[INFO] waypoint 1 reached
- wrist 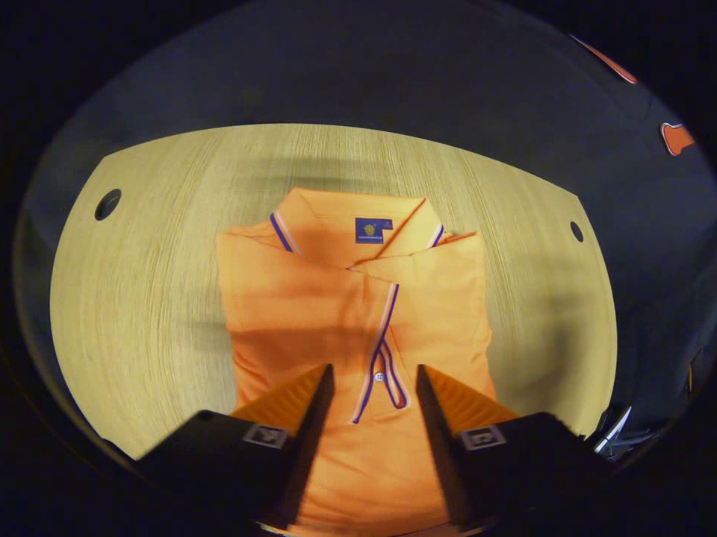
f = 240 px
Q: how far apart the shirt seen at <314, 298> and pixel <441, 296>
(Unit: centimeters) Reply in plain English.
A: Around 12.0 cm, point to point.
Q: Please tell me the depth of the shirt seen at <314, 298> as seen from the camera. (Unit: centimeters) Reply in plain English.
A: The camera is 20.6 cm from the shirt seen at <314, 298>.
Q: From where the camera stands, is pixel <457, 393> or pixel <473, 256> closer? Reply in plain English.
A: It looks like pixel <457, 393> is nearer.
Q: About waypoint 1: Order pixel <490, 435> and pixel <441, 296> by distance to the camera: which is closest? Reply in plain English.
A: It looks like pixel <490, 435> is nearer.
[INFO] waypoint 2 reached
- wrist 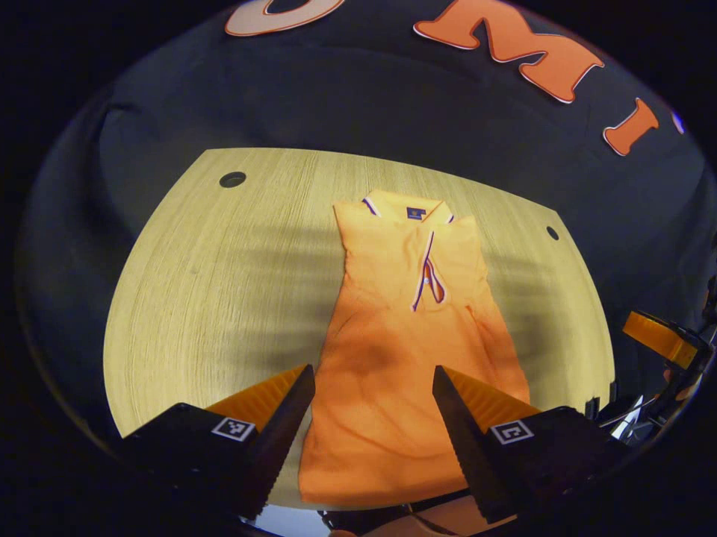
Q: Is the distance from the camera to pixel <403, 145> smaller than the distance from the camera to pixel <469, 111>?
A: nope
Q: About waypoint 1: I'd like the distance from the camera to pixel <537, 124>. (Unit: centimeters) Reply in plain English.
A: 20.6 cm, roughly.
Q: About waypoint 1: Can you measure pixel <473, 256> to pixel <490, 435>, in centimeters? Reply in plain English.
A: roughly 20.9 cm
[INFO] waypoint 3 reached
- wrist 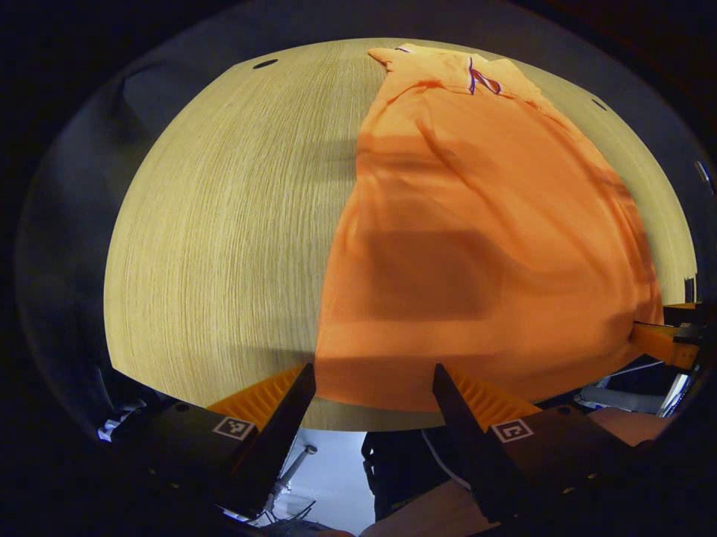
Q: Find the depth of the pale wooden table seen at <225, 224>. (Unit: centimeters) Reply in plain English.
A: Its depth is about 17.6 cm.
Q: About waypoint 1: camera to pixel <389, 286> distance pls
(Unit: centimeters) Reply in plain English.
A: Depth: 21.5 cm.
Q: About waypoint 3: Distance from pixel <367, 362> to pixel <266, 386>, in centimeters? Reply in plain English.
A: About 6.8 cm.
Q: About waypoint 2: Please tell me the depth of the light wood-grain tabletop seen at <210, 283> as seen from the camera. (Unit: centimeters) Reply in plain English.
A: About 30.4 cm.
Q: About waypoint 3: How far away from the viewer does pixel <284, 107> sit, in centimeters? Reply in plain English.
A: The depth is 20.9 cm.
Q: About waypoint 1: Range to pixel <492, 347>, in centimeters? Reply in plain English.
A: Around 22.4 cm.
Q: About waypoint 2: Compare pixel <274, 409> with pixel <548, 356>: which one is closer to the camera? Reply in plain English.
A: Pixel <274, 409> is in front.
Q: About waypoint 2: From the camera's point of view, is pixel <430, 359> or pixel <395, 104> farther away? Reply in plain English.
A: Probably pixel <395, 104>.
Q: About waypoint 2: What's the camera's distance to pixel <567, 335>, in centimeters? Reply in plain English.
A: Around 34.6 cm.
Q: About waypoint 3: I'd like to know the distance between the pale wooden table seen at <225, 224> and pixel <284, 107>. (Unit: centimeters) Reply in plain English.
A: Approximately 17.5 cm.
